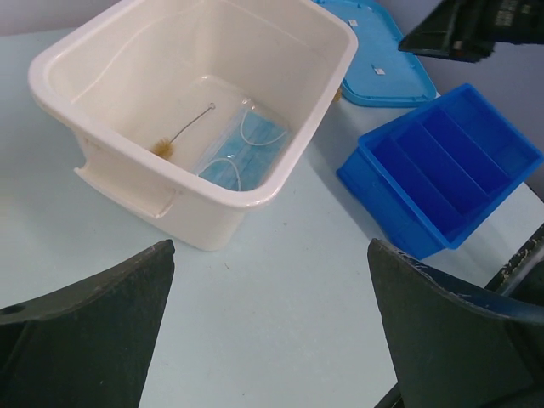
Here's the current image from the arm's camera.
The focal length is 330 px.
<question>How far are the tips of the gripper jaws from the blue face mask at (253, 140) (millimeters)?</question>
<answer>393</answer>
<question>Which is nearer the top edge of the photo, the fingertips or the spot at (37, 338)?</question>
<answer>the fingertips</answer>
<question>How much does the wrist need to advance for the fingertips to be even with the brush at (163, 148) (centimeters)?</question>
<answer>27.1</answer>
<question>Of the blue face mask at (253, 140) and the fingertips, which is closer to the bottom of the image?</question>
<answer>the fingertips</answer>
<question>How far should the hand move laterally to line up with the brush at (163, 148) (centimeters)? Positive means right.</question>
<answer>-15.1</answer>
